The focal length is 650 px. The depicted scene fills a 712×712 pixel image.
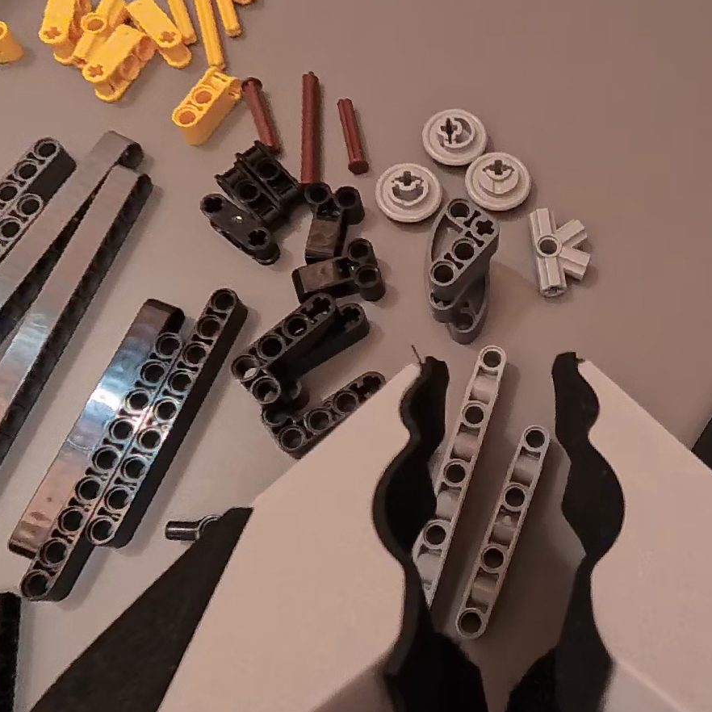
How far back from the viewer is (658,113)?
0.20 meters

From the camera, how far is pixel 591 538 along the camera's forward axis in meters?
0.10

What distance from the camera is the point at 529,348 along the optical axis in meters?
0.17

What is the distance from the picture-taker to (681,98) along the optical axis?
0.646 ft

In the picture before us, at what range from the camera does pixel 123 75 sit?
22.5 cm

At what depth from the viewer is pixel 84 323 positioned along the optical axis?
0.660 feet

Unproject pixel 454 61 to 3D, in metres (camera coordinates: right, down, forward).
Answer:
(0.036, -0.089, 0.215)

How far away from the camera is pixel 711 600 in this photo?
0.07 metres

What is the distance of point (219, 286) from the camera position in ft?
0.65

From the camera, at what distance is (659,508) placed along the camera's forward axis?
8.5cm

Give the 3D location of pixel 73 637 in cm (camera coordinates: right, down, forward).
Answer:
(-6.4, 7.0, 16.9)
